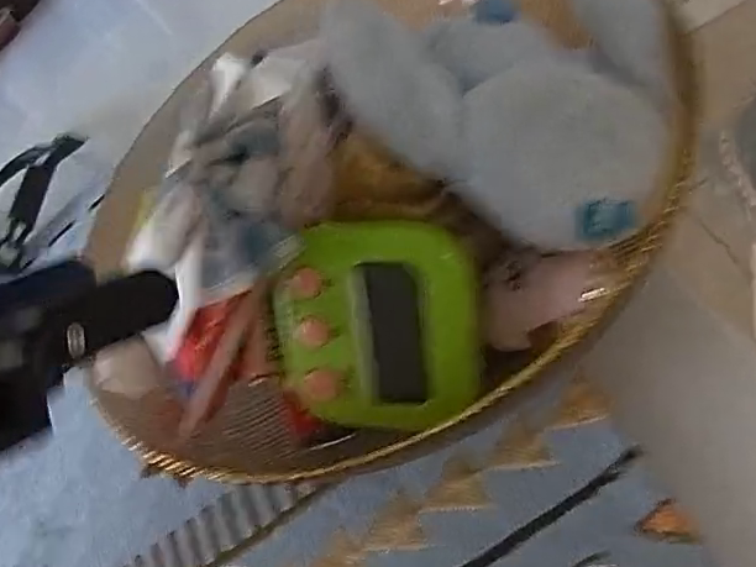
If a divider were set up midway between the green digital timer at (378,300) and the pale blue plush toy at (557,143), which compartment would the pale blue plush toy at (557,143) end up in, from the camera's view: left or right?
right
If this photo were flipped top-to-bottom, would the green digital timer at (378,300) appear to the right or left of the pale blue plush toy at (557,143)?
left
